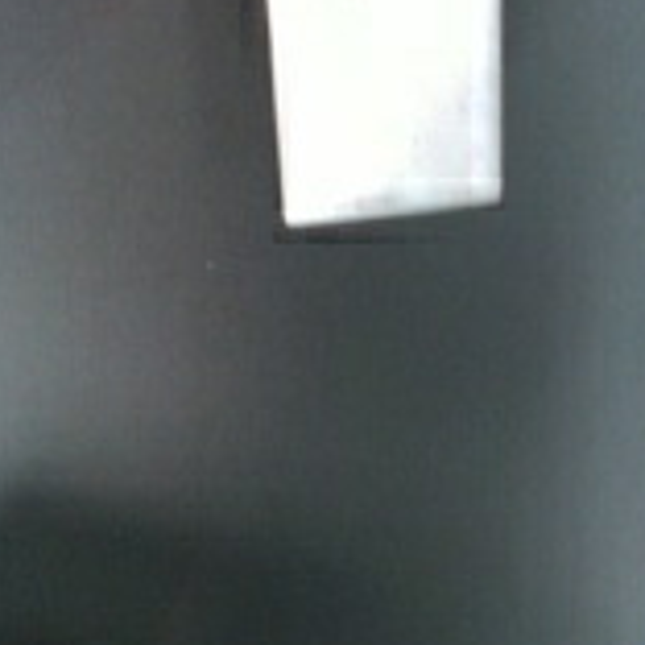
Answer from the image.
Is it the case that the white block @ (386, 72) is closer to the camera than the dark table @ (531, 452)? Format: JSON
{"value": true}
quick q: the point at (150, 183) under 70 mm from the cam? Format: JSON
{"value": false}
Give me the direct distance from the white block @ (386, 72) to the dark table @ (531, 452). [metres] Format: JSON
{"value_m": 0.063}
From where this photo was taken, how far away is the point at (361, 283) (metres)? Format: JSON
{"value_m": 0.125}
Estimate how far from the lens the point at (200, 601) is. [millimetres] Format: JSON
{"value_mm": 139}
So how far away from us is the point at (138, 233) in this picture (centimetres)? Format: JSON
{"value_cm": 12.5}
